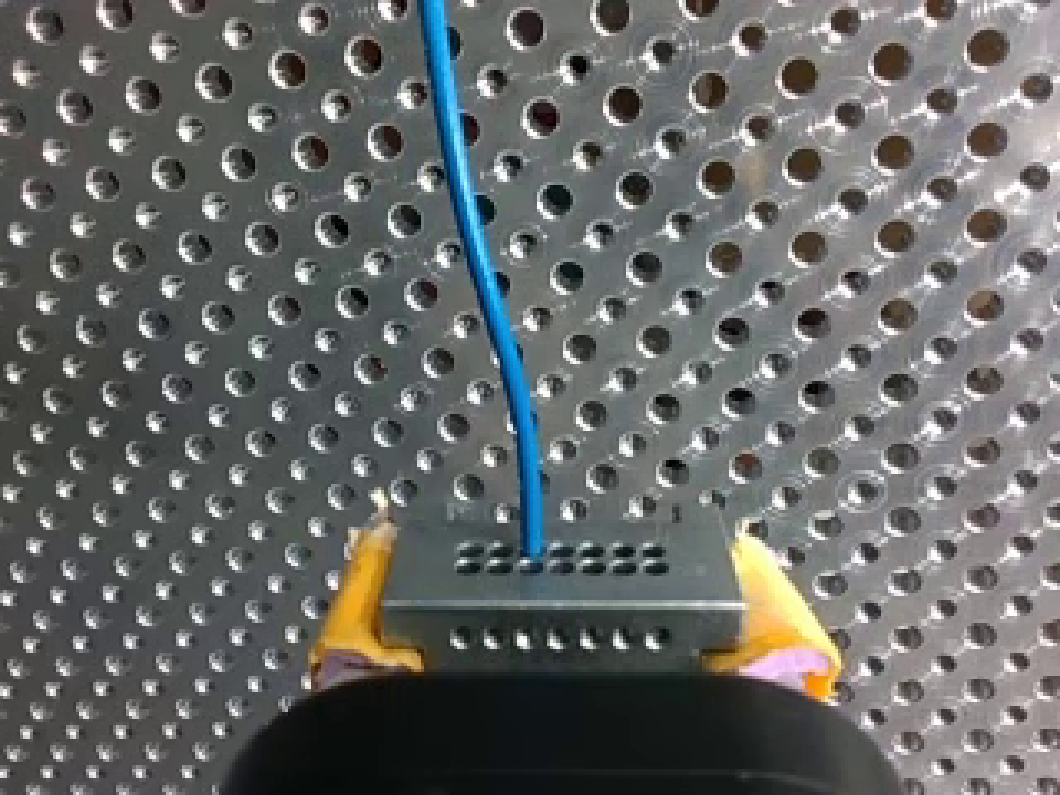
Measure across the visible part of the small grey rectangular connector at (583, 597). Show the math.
Physical size ≈ 4.3 cm
Opposite edges: (385, 597), (740, 597)
Size in pixels = 740 − 385 = 355 px
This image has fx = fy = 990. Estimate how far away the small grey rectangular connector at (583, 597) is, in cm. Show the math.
Distance = focal length × physical size / size in pixels = 990 × 4.3 / 355 = 12.0 cm
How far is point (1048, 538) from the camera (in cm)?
26.9
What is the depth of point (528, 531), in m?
0.127
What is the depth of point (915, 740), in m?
0.311
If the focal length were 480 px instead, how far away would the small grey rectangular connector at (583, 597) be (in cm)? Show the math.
Distance = focal length × physical size / size in pixels = 480 × 4.3 / 355 = 5.8 cm
